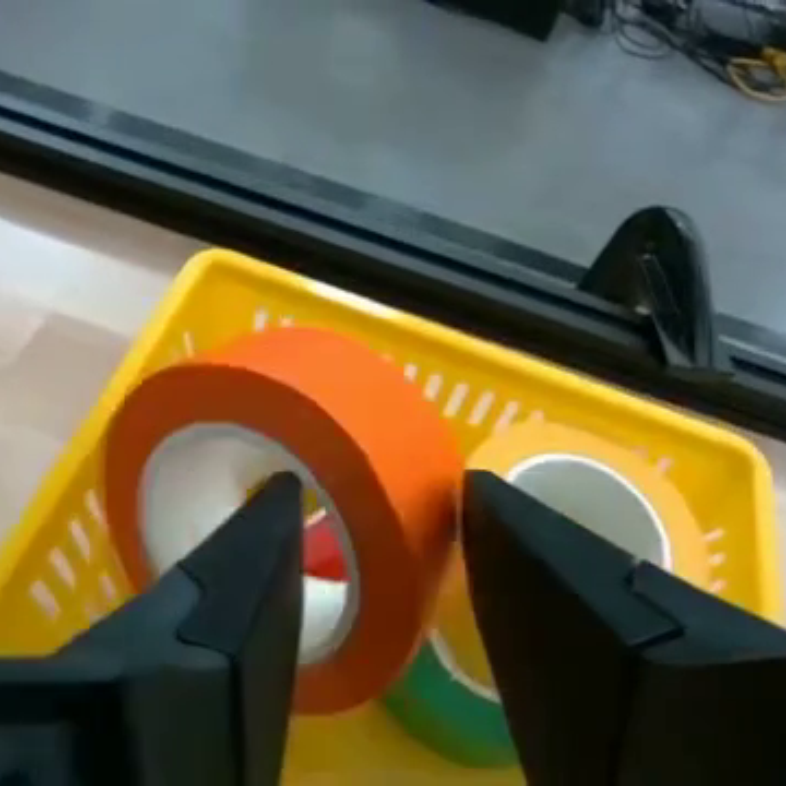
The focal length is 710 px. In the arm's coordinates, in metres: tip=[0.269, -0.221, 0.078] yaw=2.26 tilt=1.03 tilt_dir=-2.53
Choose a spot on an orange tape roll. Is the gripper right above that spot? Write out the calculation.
Orange tape roll: pixel (293, 402)
Going straight down, the gripper lands at: (398, 507)
Error right in the picture ≈ -0.018 m
Error up in the picture ≈ 0.008 m
Picture right, in the arm's axes = (cos(yaw), sin(yaw)) = (cos(2.26), sin(2.26)) = (-0.636, 0.772)
Picture up, in the arm's axes = (-sin(yaw), cos(yaw)) = (-0.772, -0.636)
Move = error right * picture right + error up * picture up = -0.018 * (-0.636, 0.772) + 0.008 * (-0.772, -0.636) = (0.005, -0.019) m
Goal = tip + move = (0.269, -0.221) + (0.005, -0.019) = (0.274, -0.240) m
Distance to move = sqrt(0.005^2 + (-0.019)^2) = 0.01965 m
Lined up (within 0.02 m)? 0.01965 < 0.02, so yes
